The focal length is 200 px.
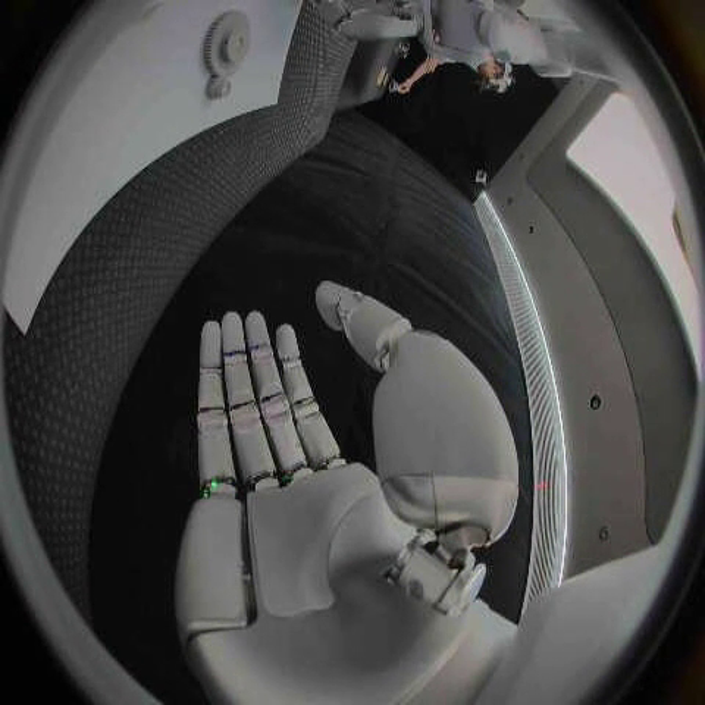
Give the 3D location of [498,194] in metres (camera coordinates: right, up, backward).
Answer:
(2.218, 1.839, -2.053)

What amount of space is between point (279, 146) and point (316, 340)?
0.48 m

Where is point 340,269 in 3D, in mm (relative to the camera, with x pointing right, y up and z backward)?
(-32, 289, -847)

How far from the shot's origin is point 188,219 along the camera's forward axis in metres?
0.18

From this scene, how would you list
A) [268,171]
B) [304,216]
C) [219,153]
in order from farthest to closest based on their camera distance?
[304,216] → [268,171] → [219,153]

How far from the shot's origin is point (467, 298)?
1227 mm

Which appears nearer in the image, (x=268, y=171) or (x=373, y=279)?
(x=268, y=171)

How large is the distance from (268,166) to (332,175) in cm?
97.9

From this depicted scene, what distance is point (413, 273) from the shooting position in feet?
3.46

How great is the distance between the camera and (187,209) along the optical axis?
0.565 feet

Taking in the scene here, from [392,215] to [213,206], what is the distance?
122.5 centimetres

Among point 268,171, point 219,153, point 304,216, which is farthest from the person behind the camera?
point 304,216

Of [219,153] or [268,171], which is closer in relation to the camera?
[219,153]

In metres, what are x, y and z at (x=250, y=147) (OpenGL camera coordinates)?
(-0.156, 0.263, -0.233)

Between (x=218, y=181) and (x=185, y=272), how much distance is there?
4.45 inches

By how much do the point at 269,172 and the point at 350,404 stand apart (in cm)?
57.3

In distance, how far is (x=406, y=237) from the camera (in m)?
1.16

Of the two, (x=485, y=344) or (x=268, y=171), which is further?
(x=485, y=344)

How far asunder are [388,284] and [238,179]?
787 mm

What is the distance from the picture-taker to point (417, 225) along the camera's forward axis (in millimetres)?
1283

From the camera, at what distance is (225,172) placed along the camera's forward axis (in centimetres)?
21.0

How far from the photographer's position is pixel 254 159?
0.26m

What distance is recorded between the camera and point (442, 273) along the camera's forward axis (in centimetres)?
119.1
